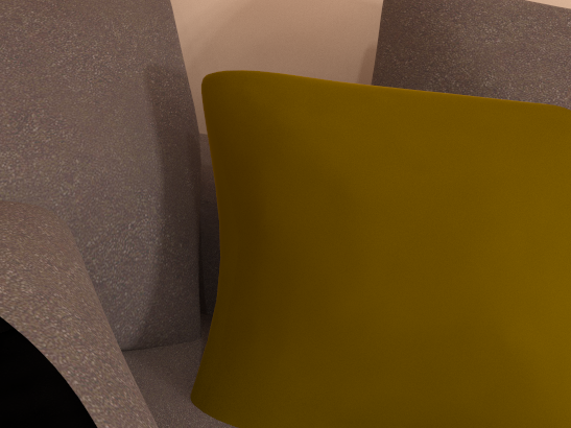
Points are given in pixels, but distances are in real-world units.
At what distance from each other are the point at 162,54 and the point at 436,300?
62cm

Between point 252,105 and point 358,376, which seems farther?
point 252,105

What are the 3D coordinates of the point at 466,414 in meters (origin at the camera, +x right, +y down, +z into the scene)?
(0.23, 0.26, 1.18)

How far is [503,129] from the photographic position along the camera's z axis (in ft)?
4.07

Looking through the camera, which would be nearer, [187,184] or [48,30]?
[48,30]

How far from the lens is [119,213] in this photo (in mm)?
1298

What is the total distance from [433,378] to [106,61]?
0.64 meters

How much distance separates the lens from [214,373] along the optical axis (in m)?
1.26

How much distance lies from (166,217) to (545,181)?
21.6 inches

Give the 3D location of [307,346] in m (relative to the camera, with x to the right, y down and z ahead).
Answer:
(0.03, 0.17, 1.19)

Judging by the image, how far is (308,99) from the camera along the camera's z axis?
124cm

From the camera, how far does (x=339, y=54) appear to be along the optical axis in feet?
5.96

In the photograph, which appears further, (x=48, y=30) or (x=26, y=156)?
(x=48, y=30)

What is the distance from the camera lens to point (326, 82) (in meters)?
1.27

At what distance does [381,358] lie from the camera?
116cm

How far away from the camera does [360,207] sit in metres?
1.17

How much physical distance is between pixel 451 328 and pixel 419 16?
56 centimetres

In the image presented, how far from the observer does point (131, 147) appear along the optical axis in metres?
1.31

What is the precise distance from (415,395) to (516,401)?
0.13 m

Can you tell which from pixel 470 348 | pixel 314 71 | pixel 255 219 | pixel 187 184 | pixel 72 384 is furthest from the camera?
pixel 314 71

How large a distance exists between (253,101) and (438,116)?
25cm

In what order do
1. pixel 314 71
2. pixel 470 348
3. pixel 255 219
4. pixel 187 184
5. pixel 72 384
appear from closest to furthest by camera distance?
pixel 72 384 < pixel 470 348 < pixel 255 219 < pixel 187 184 < pixel 314 71

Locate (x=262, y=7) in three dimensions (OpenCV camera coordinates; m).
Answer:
(-0.05, -0.41, 1.82)
